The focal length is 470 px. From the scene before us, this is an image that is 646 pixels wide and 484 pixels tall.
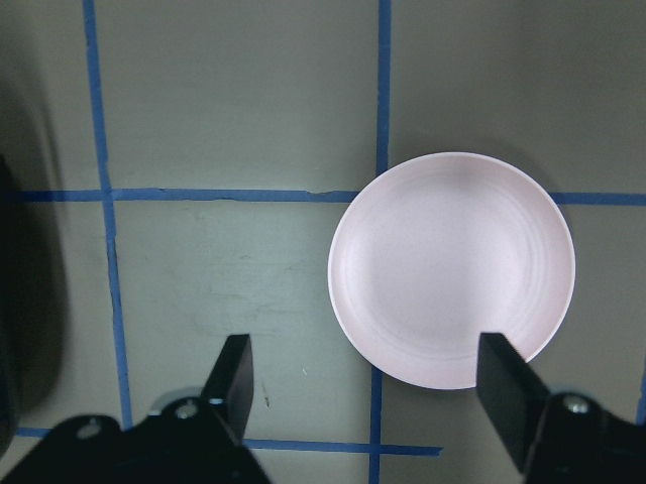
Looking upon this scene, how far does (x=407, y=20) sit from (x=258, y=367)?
0.324 m

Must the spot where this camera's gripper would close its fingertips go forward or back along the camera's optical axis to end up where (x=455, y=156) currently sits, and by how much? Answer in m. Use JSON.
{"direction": "forward", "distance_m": 0.203}

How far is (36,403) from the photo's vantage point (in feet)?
1.499

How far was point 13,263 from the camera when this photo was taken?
429mm

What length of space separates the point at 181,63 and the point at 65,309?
0.812 ft

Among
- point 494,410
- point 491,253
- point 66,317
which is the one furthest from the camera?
point 66,317

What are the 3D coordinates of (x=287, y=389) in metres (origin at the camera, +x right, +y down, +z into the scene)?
(-0.041, 0.139, 0.439)

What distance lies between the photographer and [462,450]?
1.444 ft

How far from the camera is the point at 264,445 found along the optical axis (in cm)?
45.1

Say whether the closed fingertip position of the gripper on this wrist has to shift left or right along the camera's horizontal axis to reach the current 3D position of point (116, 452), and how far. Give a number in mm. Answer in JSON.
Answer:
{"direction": "left", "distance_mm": 56}

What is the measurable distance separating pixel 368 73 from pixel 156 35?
176 mm

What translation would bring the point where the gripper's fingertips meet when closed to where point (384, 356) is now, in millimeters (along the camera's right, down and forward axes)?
(34, 62, 248)

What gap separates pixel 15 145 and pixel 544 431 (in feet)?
1.512

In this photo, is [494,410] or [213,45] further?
[213,45]

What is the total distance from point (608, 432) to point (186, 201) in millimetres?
371

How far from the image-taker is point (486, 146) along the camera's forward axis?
0.387 m

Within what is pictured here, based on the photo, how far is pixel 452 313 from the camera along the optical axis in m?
0.411

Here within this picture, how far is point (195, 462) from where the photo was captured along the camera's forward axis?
0.084 m

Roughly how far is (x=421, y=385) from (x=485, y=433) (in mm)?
91

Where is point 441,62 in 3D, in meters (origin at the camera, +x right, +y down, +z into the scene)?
(0.088, -0.142, 0.377)

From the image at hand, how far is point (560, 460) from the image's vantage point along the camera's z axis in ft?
0.262

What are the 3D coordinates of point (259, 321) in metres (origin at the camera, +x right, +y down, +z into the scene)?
(-0.064, 0.073, 0.427)

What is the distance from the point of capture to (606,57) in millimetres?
369

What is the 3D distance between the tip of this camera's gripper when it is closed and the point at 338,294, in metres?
0.237

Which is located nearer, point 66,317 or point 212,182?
point 212,182

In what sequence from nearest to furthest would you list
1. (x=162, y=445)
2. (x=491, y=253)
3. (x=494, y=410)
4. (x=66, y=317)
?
1. (x=162, y=445)
2. (x=494, y=410)
3. (x=491, y=253)
4. (x=66, y=317)
